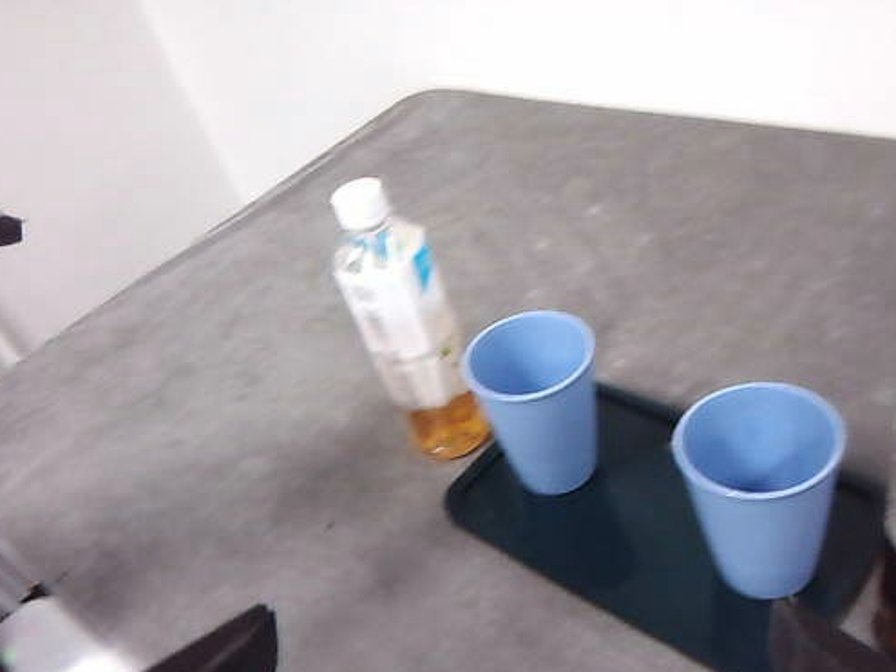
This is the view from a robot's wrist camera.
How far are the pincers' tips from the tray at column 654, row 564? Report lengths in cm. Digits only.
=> 39.4
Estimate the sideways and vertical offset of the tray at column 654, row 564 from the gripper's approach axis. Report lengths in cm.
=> right 8.1; down 18.7
